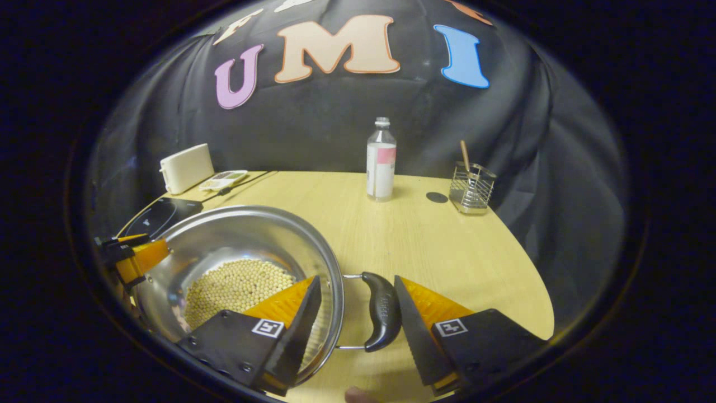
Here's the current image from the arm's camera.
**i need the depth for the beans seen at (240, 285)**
About 17.4 centimetres.

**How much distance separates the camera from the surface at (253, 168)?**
The camera is 59.3 centimetres from the surface at (253, 168).

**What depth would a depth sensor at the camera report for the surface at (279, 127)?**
About 49.1 centimetres from the camera.

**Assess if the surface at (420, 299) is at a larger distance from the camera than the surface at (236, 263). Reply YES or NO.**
NO

